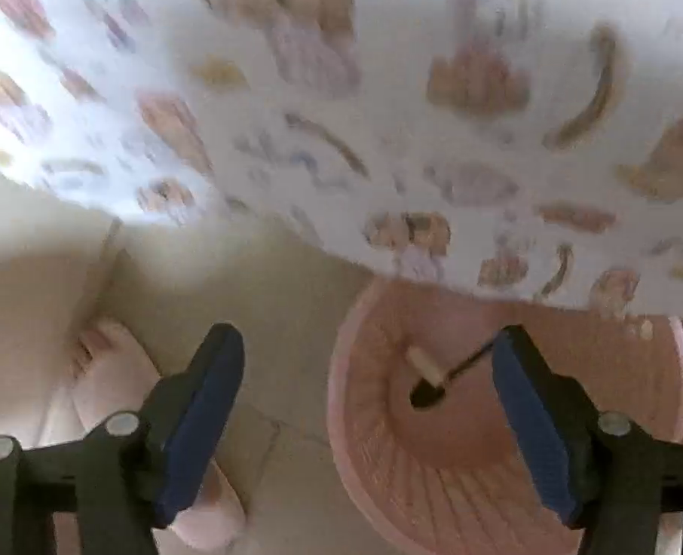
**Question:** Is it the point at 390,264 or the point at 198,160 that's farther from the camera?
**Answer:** the point at 390,264

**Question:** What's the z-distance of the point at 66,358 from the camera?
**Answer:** 45.3 cm

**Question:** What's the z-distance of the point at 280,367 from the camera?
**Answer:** 46.9 cm

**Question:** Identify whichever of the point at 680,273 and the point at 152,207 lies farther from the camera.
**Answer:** the point at 152,207

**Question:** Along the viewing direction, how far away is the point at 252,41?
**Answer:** 9.8 cm

